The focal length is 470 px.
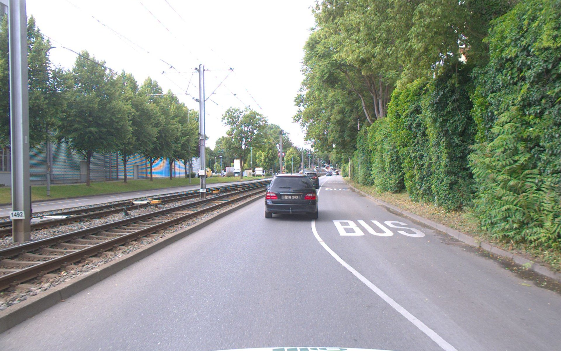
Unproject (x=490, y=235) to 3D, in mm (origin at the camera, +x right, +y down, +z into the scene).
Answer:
(4355, 1258, 10018)

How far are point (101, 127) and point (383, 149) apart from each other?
29.1m

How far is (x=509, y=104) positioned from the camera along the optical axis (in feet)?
30.3

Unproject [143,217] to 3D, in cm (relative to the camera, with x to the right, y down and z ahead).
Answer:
(-459, 140, 1535)

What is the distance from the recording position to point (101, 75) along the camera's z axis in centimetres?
4499

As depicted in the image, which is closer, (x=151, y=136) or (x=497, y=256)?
(x=497, y=256)

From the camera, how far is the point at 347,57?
40.8ft

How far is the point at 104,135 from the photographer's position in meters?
45.5

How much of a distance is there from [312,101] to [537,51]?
60.6 metres

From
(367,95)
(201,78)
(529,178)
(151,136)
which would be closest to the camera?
(529,178)

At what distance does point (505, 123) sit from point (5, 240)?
11400 millimetres

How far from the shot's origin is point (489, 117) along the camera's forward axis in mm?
10159

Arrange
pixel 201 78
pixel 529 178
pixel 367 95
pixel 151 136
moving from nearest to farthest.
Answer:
pixel 529 178 < pixel 201 78 < pixel 367 95 < pixel 151 136

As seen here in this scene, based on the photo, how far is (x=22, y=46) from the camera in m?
10.6

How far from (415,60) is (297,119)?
51751 mm

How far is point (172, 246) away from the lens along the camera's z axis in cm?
969

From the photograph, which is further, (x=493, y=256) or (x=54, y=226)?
(x=54, y=226)

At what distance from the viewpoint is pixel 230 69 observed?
90.9ft

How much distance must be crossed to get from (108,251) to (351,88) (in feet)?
117

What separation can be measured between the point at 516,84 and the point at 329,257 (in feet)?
16.5

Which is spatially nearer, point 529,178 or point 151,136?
point 529,178

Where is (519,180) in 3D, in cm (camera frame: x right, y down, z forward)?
(441, 15, 887)

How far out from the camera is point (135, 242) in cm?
1004
